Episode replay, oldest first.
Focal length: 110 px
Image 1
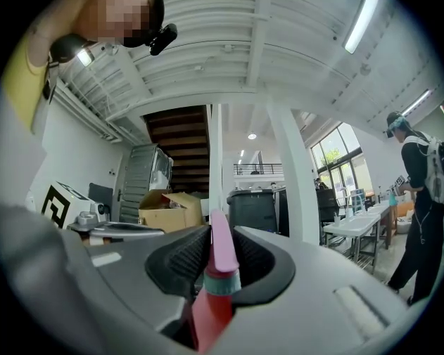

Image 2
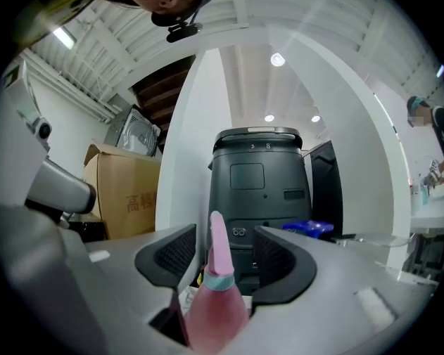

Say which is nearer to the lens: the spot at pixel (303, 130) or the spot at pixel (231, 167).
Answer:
The spot at pixel (231, 167).
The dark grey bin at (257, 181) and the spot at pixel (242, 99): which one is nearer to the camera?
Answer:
The dark grey bin at (257, 181).
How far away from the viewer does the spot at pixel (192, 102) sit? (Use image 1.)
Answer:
~4.6 feet.
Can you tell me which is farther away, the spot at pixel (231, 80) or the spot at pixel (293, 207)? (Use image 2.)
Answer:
The spot at pixel (231, 80).
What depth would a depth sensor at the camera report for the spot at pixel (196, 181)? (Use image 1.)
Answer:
~8.7 feet.
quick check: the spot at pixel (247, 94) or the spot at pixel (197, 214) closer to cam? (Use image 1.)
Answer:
The spot at pixel (197, 214).
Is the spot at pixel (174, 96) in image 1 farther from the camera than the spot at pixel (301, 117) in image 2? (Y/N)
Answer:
N.
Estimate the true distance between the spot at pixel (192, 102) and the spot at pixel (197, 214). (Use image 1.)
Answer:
~5.2 feet.
